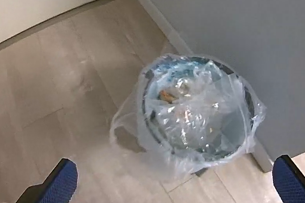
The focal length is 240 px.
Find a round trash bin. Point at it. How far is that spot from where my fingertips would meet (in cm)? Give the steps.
Where the fingertips would meet: at (174, 158), depth ≈ 13.1 cm
Round trash bin: at (243, 139), depth ≈ 43.6 cm
Ahead = object depth − fingertip depth = 43.6 − 13.1 = 30.5 cm
Right of the fingertips ≈ 12.9 cm
Down from the fingertips ≈ 4.9 cm
Straight-line distance = √(ahead² + right² + down²) = √(30.5² + 12.9² + 4.9²) = 33.5 cm
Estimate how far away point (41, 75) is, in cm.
77.9
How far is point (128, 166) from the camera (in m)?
0.676
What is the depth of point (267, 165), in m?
0.695
